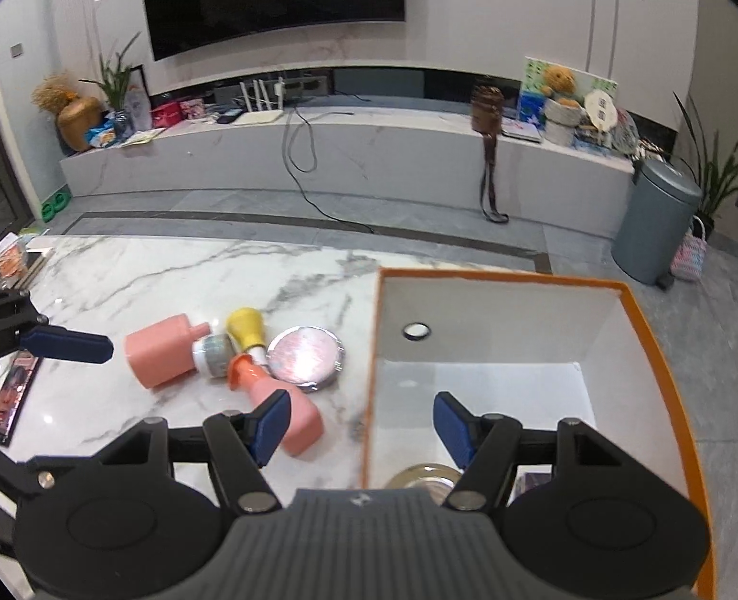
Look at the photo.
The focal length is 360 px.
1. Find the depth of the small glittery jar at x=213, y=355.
around 30.3 cm
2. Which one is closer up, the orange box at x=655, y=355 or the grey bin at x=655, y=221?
the orange box
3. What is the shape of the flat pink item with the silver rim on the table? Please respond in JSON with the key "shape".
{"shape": "round"}
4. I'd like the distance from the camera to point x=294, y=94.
around 130.5 cm
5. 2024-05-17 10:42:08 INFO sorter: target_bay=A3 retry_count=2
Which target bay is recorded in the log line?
The recorded target bay is A3.
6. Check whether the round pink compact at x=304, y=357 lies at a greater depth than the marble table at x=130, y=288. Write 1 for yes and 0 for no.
0
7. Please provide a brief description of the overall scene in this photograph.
A dark gripper is positioned above a marble-patterned table that holds several pink objects, a yellow bulb-shaped item and an open white box with an orange rim. Behind the table, a long ledge supports plants, a router and assorted household items beneath a dark wall-mounted screen.
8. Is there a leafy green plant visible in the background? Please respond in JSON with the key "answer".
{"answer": "yes"}
